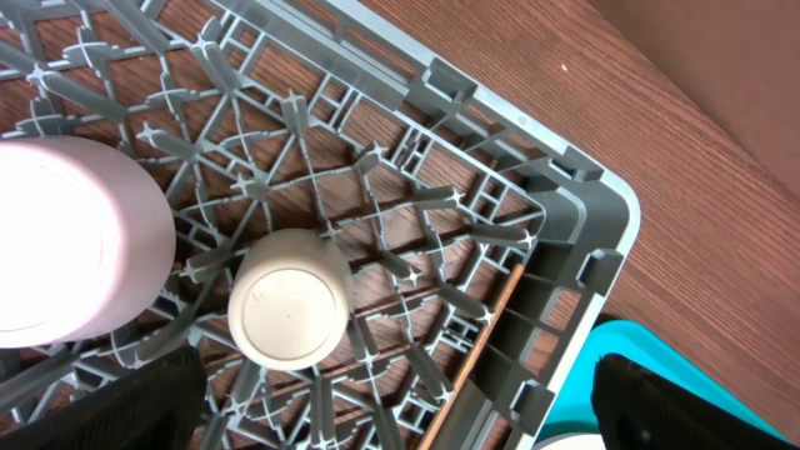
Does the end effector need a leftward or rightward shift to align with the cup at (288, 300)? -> Hmm, left.
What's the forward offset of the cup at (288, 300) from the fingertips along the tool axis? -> The cup at (288, 300) is 8.6 cm ahead.
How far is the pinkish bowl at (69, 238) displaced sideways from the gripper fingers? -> 15.7 cm left to line up with the pinkish bowl at (69, 238).
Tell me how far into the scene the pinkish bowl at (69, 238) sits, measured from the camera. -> About 19.0 cm.
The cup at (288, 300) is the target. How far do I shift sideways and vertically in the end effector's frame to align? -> Aligning the claw with the cup at (288, 300) in the gripper's frame takes 5.3 cm left and 4.4 cm down.
